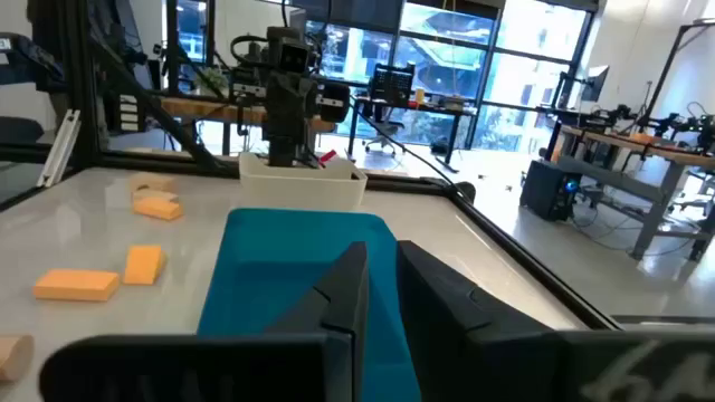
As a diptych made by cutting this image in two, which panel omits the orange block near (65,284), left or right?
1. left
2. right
2
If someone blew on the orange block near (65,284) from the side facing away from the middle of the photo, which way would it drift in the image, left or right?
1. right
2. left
1
